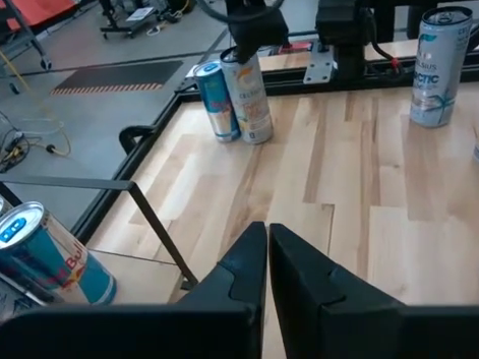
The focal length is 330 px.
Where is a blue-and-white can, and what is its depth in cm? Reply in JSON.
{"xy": [32, 240], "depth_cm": 27.9}
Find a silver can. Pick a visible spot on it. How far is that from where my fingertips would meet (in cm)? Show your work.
Where the fingertips would meet: pixel (267, 236), depth: about 11.0 cm
Silver can: pixel (244, 79), depth: about 49.1 cm
Forward = object depth - fingertip depth = 49.1 - 11.0 = 38.1 cm
Right of the fingertips: about 0.2 cm
Down from the fingertips: about -16.6 cm
Straight-line distance = sqrt(forward^2 + right^2 + down^2) = sqrt(38.1^2 + 0.2^2 + (-16.6)^2) = 41.6 cm
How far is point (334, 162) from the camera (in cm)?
49.5
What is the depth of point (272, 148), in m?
0.555
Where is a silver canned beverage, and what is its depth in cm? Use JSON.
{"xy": [444, 27], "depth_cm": 40.1}
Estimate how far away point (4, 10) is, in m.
3.733
